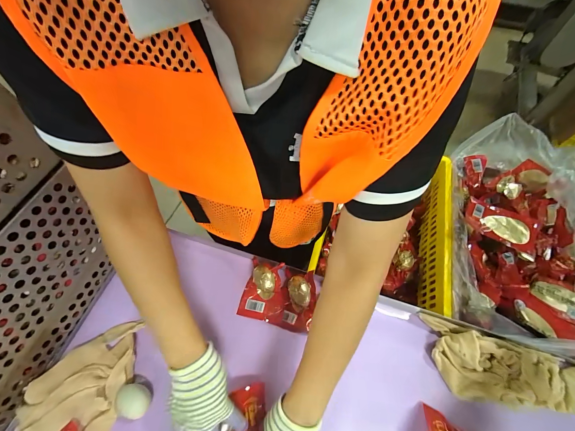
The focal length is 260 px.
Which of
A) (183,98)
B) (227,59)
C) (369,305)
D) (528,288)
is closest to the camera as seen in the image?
(227,59)

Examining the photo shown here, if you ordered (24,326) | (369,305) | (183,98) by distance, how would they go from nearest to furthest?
(183,98), (369,305), (24,326)

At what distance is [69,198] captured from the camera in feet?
1.340

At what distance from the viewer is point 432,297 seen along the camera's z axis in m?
0.619

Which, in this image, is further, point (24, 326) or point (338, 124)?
point (24, 326)

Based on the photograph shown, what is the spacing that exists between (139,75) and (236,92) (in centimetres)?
7.3

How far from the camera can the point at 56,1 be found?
156mm

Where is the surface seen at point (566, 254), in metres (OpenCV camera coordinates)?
(0.632, 0.089, 0.587)

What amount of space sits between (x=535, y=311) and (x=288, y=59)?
2.180 ft

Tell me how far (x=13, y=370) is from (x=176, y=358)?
0.286 m

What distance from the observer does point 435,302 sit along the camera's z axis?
0.586 m

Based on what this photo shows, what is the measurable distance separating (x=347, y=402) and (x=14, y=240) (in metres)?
0.593

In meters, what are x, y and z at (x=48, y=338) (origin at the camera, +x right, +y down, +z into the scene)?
(-0.407, 0.211, 0.443)

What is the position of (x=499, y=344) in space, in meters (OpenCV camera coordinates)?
(0.378, 0.230, 0.462)

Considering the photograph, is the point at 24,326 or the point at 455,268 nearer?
the point at 24,326

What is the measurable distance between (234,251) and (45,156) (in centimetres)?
34.1

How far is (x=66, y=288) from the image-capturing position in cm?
44.6

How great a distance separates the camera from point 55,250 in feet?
1.335

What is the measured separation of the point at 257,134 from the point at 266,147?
1.6 cm

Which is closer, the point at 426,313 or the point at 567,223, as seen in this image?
the point at 426,313

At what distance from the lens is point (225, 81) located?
0.204 meters

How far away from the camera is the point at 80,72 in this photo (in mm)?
179

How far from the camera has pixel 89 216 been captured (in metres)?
0.450
